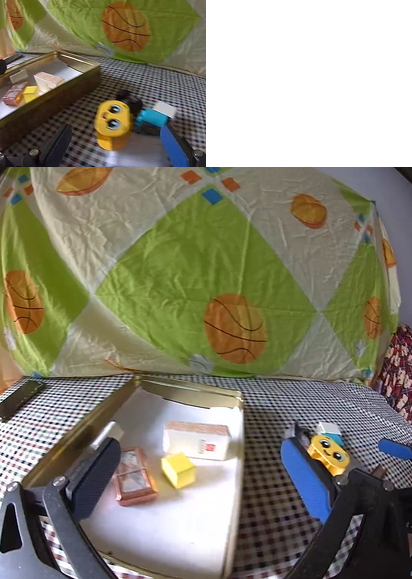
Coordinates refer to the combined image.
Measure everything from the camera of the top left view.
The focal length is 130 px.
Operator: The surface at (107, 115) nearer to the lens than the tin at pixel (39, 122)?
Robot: yes
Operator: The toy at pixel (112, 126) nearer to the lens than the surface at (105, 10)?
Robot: yes
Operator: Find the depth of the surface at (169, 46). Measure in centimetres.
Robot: 35.9 centimetres
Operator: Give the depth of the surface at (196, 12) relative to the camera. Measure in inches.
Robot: 10.9 inches
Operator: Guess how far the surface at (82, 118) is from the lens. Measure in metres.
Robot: 0.226 metres
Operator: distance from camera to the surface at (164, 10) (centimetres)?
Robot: 31.1 centimetres
